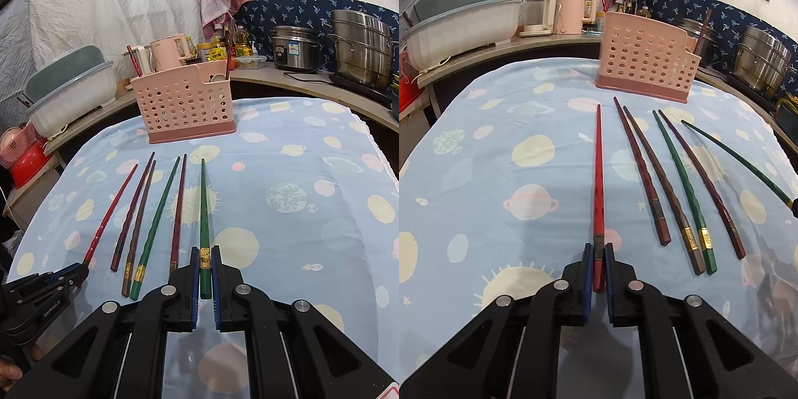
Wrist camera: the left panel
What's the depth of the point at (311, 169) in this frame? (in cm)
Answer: Close to 23.5 centimeters.
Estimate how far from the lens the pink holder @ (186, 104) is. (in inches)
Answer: Approximately 12.7 inches.
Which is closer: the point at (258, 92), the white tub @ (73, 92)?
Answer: The white tub @ (73, 92), I think.
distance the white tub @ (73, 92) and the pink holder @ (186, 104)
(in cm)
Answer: Close to 55.0 centimeters.
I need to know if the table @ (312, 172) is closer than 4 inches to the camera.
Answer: No.
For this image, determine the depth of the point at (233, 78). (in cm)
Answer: It's roughly 68.8 centimeters from the lens.
